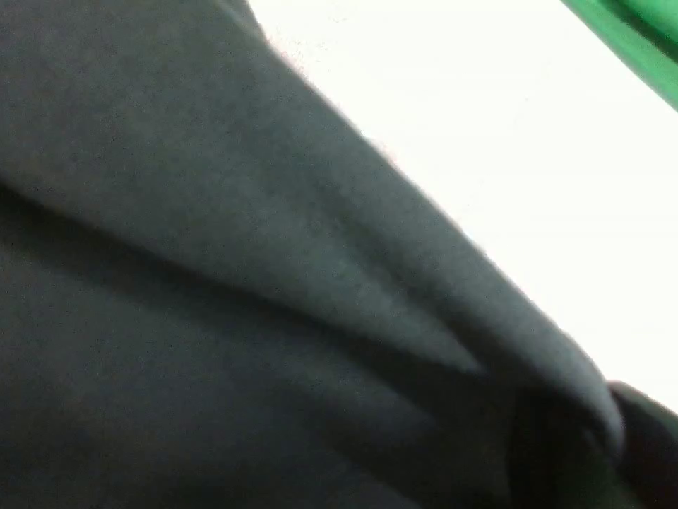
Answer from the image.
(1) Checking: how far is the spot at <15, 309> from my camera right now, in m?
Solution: 0.153 m.
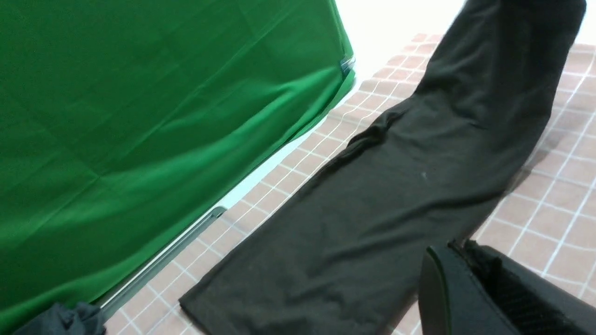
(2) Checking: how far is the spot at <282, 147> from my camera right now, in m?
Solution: 0.782 m.
